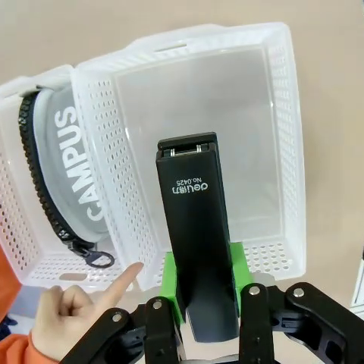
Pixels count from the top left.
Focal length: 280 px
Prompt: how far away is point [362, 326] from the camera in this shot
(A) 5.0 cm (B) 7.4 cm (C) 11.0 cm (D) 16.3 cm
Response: B

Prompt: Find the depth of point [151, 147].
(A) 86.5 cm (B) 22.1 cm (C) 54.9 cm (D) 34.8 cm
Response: D

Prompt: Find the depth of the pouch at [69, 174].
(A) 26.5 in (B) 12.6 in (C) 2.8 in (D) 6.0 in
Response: B

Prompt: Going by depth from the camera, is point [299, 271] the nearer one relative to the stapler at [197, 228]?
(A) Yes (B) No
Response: B

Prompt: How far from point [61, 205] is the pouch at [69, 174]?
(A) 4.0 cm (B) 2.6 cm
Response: A

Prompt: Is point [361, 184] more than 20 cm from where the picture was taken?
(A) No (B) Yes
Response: B

